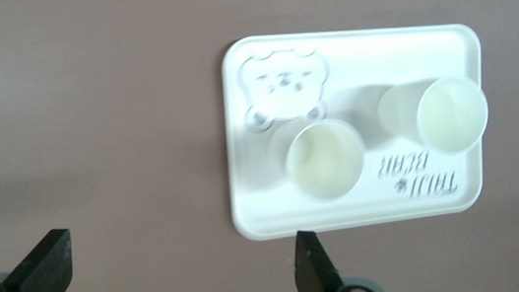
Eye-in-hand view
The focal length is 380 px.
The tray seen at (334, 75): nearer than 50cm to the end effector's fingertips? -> Yes.
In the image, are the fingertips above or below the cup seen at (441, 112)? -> Below.
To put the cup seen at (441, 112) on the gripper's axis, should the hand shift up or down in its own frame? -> Up.
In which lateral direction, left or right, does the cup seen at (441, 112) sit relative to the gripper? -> Right.
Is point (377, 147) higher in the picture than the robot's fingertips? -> Yes.
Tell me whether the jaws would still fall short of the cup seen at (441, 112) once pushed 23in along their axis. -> No.
